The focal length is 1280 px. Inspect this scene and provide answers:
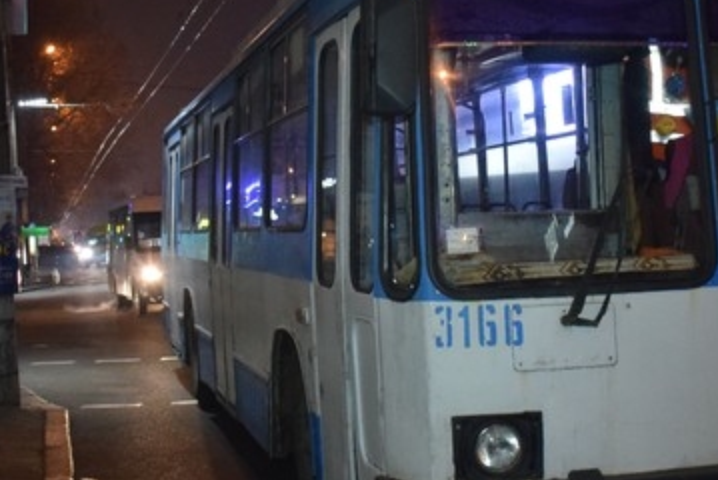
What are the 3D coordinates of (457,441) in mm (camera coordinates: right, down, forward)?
(369, 753, 4808)

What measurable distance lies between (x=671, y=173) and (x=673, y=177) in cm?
2

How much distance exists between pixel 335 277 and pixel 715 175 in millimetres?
1811

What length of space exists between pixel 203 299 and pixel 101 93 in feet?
143

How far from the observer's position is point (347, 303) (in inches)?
224

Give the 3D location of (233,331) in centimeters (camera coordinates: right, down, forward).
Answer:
(-93, 68, 970)

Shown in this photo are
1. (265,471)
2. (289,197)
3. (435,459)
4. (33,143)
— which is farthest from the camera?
(33,143)

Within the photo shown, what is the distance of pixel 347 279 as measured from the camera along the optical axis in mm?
5654

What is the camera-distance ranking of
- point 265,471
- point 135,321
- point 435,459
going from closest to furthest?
1. point 435,459
2. point 265,471
3. point 135,321

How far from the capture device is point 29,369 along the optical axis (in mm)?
18199

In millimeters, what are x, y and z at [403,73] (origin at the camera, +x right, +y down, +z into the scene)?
(163, -614, 4703)

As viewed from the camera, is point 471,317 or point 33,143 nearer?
point 471,317

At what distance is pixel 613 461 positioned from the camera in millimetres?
4895

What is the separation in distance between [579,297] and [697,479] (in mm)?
840

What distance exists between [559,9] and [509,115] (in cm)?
46

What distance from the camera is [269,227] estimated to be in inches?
307

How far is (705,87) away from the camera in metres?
5.08

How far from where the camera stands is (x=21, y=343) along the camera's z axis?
74.9 ft

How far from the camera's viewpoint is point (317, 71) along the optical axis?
644 cm

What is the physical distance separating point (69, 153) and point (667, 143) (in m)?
59.0

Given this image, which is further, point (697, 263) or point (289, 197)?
point (289, 197)

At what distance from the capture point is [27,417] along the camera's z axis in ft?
41.5

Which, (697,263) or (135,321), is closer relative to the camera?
(697,263)
